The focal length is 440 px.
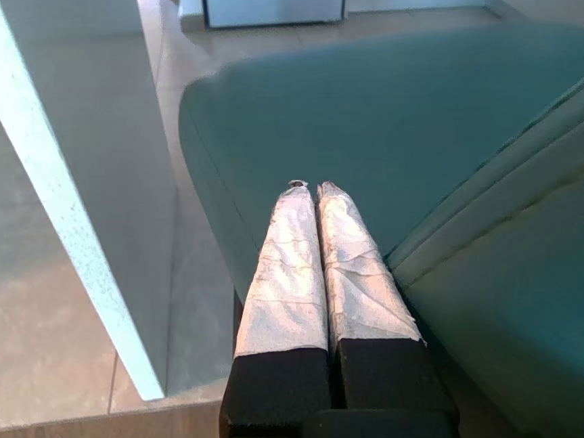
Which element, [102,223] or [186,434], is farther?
[186,434]

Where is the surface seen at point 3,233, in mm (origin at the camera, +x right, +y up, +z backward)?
(-729, -37, -1079)

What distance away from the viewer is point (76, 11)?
0.49 metres

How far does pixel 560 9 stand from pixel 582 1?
11.6cm

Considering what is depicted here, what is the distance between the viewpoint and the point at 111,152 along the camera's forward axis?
0.59 meters

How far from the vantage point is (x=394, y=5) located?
218.2 centimetres

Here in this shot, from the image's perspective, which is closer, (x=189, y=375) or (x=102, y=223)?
(x=102, y=223)

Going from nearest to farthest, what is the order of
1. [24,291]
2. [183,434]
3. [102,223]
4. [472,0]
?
[102,223] → [183,434] → [24,291] → [472,0]

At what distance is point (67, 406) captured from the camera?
77.1 centimetres

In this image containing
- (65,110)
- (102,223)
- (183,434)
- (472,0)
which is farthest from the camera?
(472,0)

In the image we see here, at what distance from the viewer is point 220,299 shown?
3.106 ft

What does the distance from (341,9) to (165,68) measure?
88.9 centimetres

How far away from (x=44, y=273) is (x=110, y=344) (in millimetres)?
274

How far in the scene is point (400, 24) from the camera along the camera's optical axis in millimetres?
2081

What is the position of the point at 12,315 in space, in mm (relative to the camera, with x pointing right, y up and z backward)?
(-594, -205, -905)

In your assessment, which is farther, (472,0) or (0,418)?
(472,0)

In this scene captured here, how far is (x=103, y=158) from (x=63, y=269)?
56.5cm

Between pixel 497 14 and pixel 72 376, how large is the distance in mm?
2279

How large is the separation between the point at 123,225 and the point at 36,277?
512mm

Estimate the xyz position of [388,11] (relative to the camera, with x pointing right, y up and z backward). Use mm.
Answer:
(483, 1031, -2199)

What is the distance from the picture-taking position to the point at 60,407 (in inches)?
30.27

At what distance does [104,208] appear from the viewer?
1.766 ft

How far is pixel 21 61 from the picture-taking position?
1.163 ft
